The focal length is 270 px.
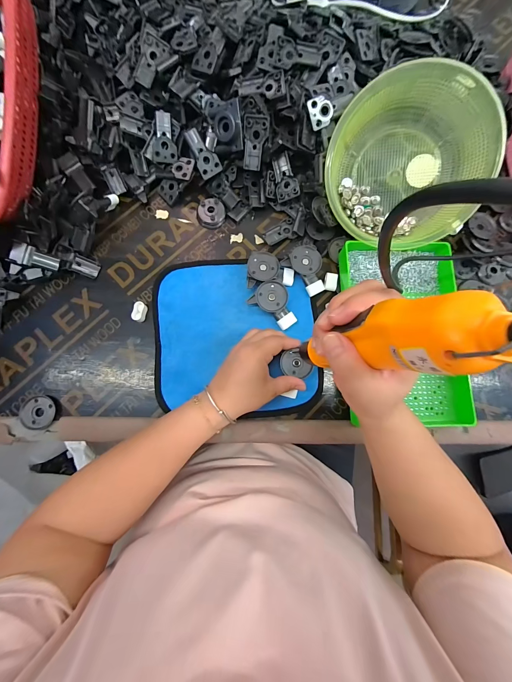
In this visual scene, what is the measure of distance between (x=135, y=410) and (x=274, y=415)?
182 millimetres

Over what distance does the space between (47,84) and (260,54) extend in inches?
11.06

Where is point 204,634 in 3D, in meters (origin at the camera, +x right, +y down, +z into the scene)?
(-0.034, 0.196, 0.183)

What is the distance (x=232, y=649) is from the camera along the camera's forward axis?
180 mm

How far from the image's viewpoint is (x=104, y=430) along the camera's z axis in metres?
0.341

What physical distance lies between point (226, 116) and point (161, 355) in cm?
32.0

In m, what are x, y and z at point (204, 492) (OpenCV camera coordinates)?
(-0.059, 0.173, 0.313)

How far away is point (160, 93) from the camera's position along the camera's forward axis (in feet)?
1.245

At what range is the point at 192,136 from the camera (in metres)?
0.372

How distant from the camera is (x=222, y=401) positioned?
29.9cm

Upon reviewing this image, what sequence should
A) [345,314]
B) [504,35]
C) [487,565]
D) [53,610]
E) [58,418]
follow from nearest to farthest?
1. [345,314]
2. [53,610]
3. [487,565]
4. [58,418]
5. [504,35]

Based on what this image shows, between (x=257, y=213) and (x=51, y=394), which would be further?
(x=257, y=213)

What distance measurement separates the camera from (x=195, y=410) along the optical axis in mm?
301

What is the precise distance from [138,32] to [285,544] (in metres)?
0.619

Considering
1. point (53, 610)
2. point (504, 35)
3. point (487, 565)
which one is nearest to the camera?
point (53, 610)

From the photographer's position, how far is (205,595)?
0.663 ft

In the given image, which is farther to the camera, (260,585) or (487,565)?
(487,565)

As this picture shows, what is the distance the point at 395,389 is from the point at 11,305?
46.5 cm

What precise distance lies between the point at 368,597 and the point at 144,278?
41.8 cm

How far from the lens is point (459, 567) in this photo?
234 millimetres

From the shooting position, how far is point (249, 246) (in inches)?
15.96

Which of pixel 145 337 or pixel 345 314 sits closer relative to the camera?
pixel 345 314

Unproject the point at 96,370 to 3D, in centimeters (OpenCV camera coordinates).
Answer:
(-21.4, 3.9, 36.8)
